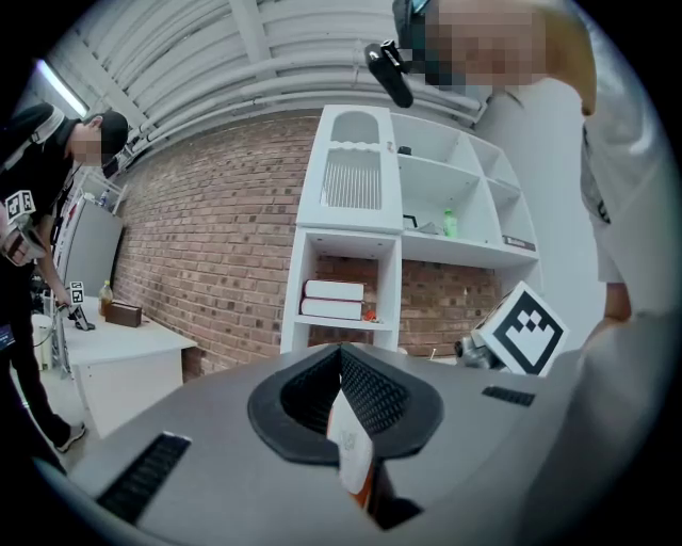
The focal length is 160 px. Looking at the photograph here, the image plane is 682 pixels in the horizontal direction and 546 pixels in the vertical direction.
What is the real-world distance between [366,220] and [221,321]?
0.83 m

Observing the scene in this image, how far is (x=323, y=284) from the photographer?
17.64 inches

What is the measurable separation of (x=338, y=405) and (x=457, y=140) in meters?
1.23

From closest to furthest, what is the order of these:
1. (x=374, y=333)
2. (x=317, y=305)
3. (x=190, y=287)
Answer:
(x=317, y=305) < (x=374, y=333) < (x=190, y=287)

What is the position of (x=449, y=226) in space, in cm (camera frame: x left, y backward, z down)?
(-46.5, -58.2, -16.3)

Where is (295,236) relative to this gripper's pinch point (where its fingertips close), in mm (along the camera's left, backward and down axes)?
(127, -329, -136)

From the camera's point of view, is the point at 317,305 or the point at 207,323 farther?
the point at 207,323

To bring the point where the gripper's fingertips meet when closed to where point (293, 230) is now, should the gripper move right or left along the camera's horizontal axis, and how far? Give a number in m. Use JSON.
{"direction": "left", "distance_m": 0.229}

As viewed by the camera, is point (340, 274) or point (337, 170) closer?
point (337, 170)

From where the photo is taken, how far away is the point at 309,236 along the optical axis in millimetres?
464

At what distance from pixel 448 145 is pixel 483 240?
1.842ft

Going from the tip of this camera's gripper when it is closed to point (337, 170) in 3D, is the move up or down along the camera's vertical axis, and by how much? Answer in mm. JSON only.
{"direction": "up", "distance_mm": 365}

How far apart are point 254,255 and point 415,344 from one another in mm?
885

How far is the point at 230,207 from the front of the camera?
2.708 ft

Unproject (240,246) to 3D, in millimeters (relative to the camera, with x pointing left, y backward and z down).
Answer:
(516, -770, -99)

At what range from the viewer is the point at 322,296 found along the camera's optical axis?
17.37 inches

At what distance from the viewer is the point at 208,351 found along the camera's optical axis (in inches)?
25.81

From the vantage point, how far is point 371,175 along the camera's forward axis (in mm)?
466

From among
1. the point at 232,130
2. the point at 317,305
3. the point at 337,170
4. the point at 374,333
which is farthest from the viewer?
the point at 232,130

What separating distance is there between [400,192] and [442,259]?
1.188ft

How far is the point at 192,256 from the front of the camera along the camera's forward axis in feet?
2.53

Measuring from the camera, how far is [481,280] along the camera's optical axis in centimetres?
69.3

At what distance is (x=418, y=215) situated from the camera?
701 mm

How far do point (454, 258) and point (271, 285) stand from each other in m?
0.82

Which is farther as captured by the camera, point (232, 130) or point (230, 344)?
point (232, 130)

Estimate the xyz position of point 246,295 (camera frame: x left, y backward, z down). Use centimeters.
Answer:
(44.5, -71.5, 14.9)

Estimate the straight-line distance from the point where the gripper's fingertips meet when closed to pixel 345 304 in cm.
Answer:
32.8
